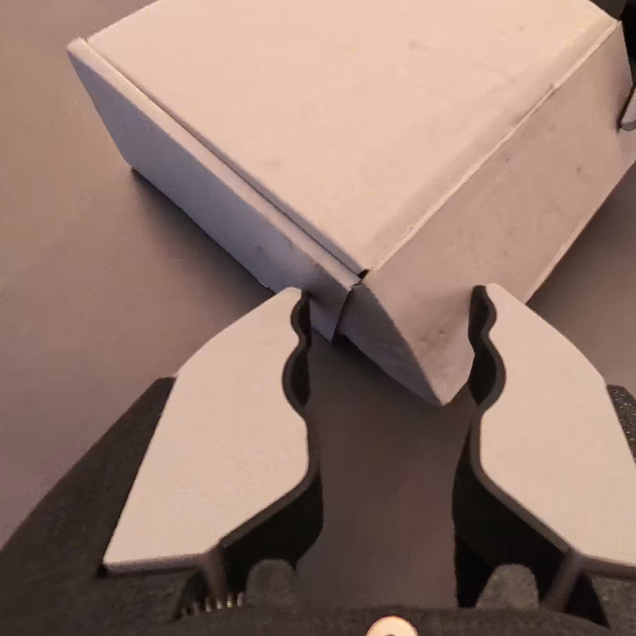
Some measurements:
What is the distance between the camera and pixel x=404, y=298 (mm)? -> 125
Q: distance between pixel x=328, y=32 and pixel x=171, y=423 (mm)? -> 125
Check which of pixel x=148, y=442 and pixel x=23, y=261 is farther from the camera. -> pixel x=23, y=261
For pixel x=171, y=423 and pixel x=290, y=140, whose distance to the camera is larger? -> pixel x=290, y=140
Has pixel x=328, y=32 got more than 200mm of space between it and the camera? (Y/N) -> N
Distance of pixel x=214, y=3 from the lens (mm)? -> 148
